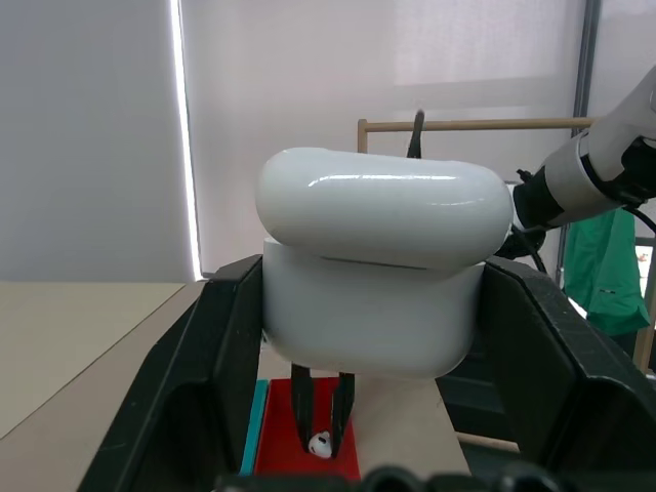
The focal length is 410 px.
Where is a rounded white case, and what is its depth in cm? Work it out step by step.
Location: (374, 278)
Opposite edges: (263, 254), (481, 275)
Size in pixels = sqrt((481 - 263)**2 + (275 - 254)**2) = 219 px
True size ~ 5.0 cm
Distance = focal length * true size / size in pixels = 410 * 5.0 / 219 = 9.4 cm
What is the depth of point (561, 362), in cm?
6.2
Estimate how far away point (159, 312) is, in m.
0.587
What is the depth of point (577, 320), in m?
0.067
